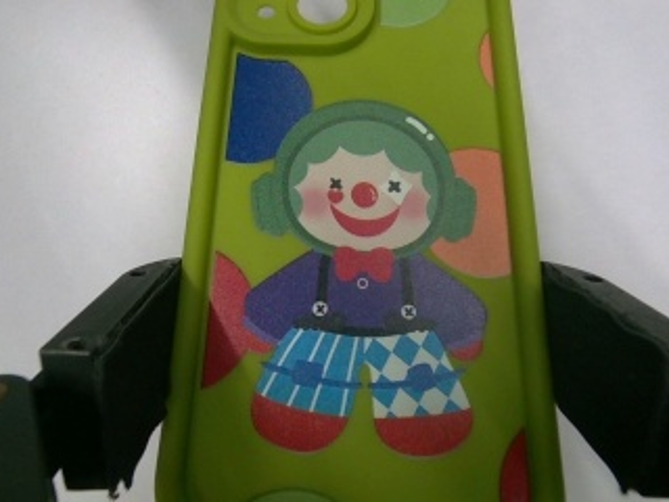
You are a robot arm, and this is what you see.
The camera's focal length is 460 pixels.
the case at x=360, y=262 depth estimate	8.4 cm.
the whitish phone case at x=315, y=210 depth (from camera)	Not visible.
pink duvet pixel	Not visible.
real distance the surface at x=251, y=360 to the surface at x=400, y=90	6.2 cm.
